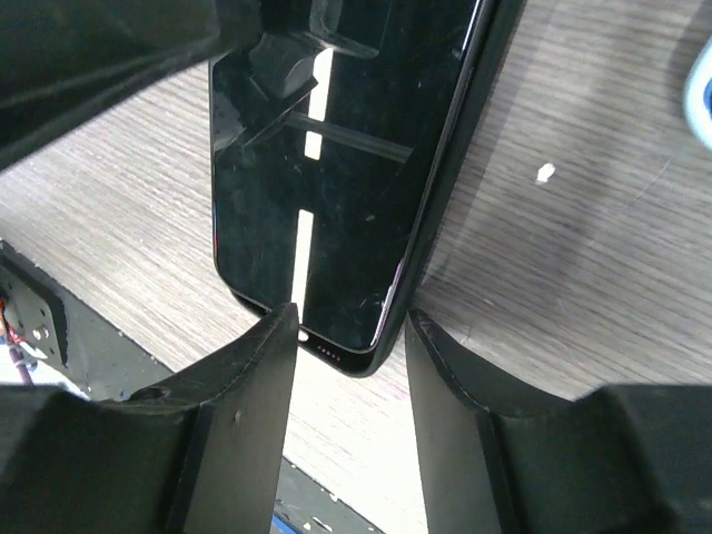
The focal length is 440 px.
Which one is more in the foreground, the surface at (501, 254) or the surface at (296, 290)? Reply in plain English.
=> That's the surface at (501, 254).
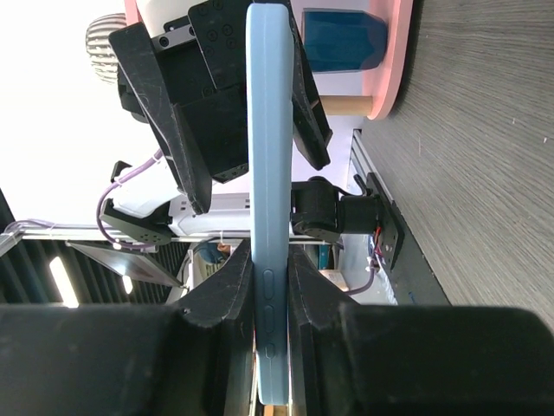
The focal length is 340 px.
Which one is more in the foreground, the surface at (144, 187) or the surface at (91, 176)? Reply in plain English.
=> That's the surface at (144, 187).
